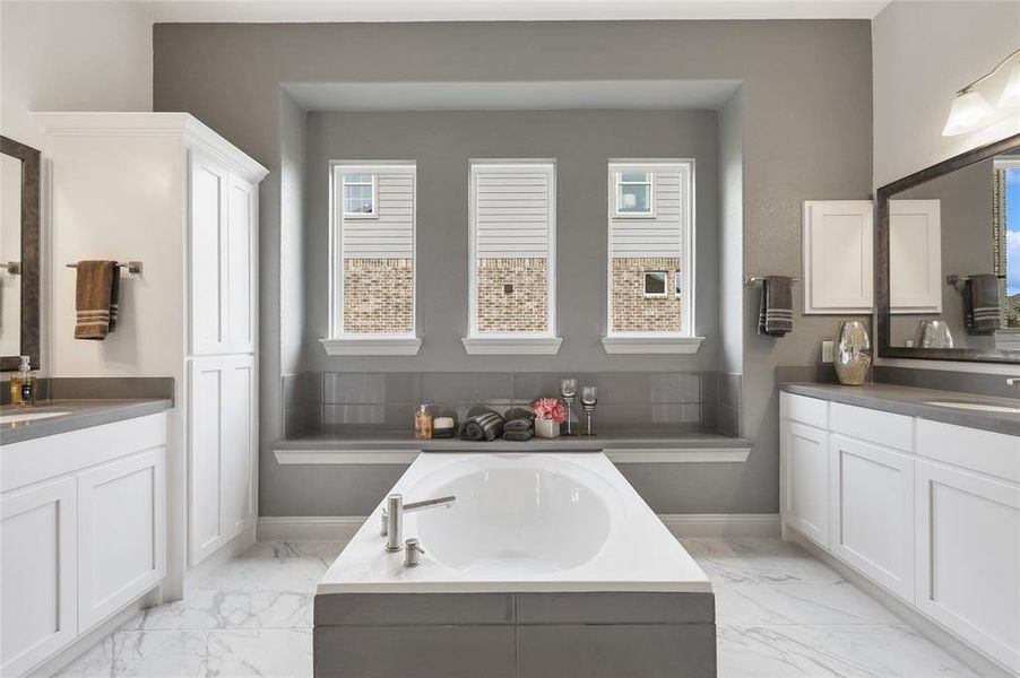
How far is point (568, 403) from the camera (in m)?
3.311
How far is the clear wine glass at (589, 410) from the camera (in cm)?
327.0
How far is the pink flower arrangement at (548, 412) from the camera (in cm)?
324.6
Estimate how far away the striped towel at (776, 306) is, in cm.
306.2
